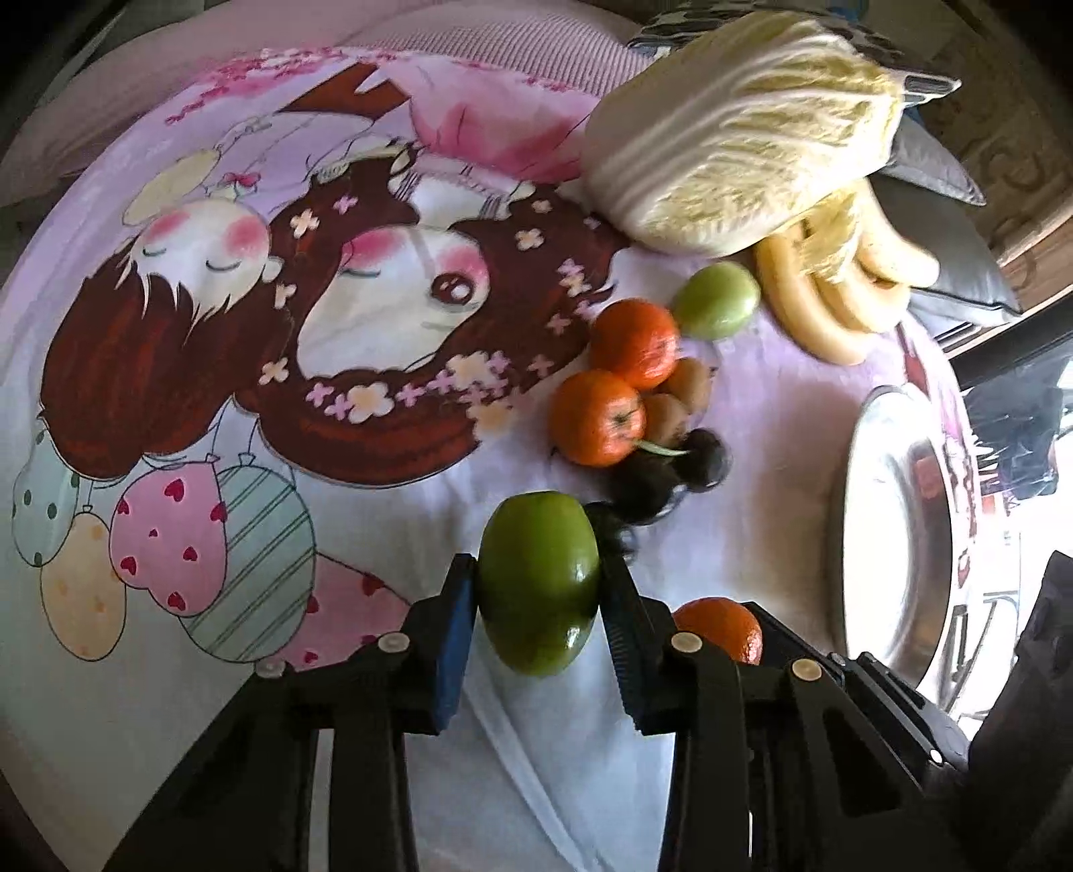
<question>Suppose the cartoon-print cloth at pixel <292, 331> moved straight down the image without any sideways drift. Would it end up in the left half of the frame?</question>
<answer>yes</answer>
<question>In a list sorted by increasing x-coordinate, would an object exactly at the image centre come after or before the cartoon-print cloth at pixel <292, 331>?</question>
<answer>after</answer>
